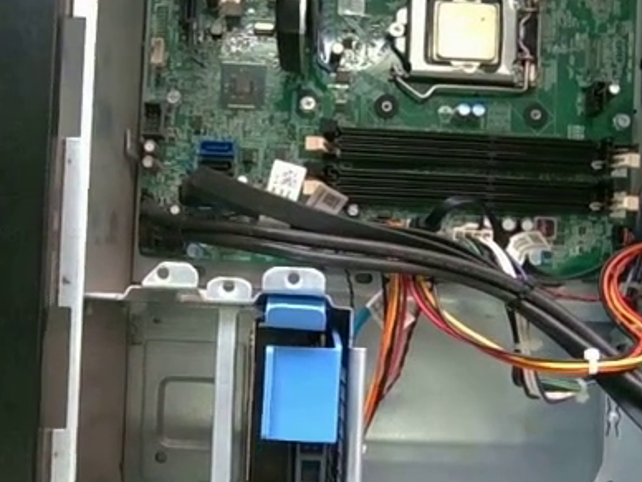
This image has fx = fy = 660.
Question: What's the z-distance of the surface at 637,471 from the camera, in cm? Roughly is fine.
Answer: 28 cm

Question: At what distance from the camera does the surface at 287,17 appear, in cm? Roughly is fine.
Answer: 27 cm

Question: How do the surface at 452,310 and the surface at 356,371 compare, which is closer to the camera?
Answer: the surface at 356,371

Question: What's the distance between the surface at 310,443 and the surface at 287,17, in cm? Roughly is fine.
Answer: 17 cm

